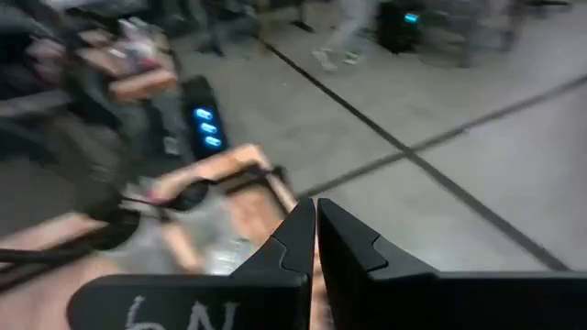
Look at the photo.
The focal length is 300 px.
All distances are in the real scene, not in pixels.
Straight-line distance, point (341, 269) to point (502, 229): 6 feet.
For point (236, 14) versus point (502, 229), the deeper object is point (236, 14).
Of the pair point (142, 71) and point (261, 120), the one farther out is point (261, 120).
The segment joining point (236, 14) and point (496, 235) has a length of 15 feet.
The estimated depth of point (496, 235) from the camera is 5 feet.
